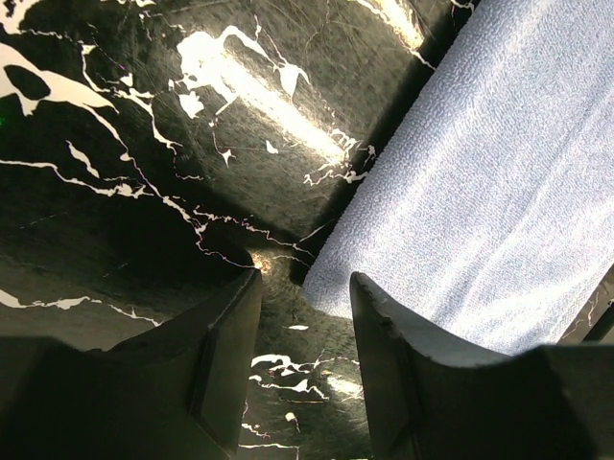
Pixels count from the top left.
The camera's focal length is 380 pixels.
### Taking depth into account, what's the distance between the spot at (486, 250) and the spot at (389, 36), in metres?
0.121

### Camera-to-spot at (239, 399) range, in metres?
0.120

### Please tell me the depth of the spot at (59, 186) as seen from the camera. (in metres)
0.109

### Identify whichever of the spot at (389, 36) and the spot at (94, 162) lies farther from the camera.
spot at (389, 36)

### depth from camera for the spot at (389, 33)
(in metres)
0.135

